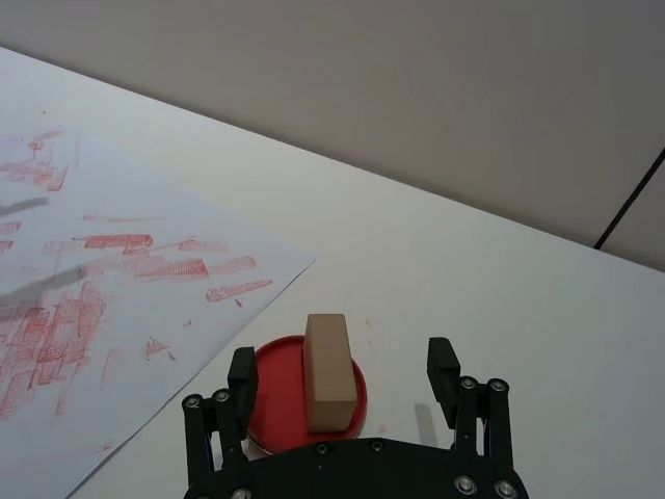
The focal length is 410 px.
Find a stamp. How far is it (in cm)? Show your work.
Position in the image: (330, 372)
Edge pixels: (327, 314), (333, 432)
Apparent span = √((333 − 327)² + (432 − 314)²) = 118 px
Actual span ≈ 5.4 cm
Depth = focal length × actual span / apparent span = 410 × 5.4 / 118 = 18.8 cm
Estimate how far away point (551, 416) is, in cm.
23.0
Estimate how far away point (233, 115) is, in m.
0.431
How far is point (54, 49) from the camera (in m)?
0.472
